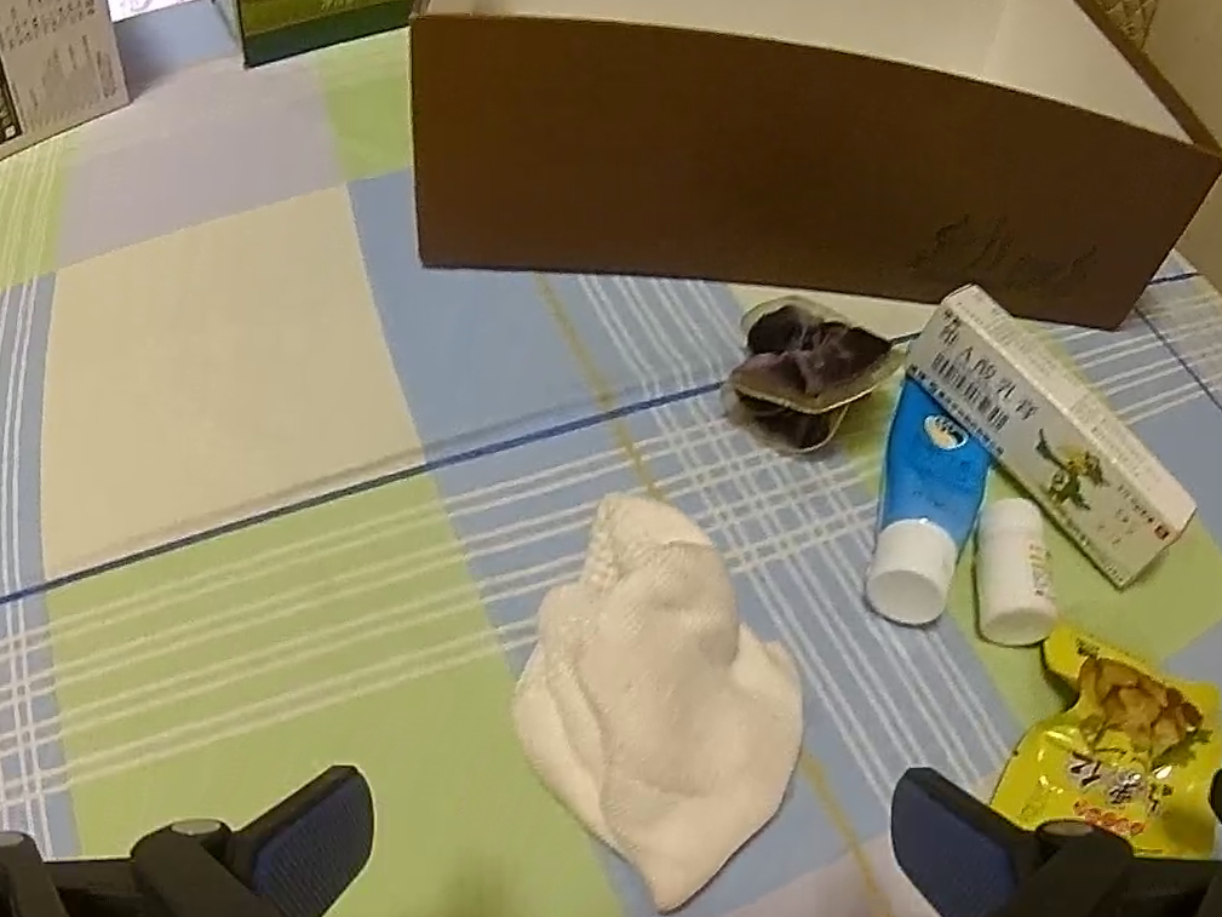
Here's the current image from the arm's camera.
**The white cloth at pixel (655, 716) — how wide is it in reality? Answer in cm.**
8.8 cm

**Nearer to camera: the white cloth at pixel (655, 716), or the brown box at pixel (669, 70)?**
the white cloth

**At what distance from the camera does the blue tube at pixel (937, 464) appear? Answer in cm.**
32.9 cm

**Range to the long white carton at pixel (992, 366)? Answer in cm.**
32.0 cm

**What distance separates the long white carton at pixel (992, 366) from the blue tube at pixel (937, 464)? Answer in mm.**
44 mm

